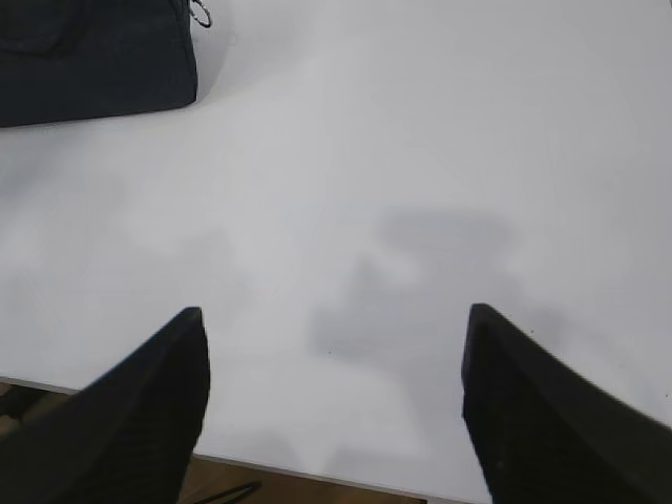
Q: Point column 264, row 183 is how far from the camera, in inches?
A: About 17.2 in
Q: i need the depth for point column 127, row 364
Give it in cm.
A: About 9.2 cm
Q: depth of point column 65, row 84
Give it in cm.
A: About 44.9 cm
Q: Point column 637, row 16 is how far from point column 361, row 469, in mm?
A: About 571 mm
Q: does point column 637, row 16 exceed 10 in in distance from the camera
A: Yes
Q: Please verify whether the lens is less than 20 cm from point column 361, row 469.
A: No
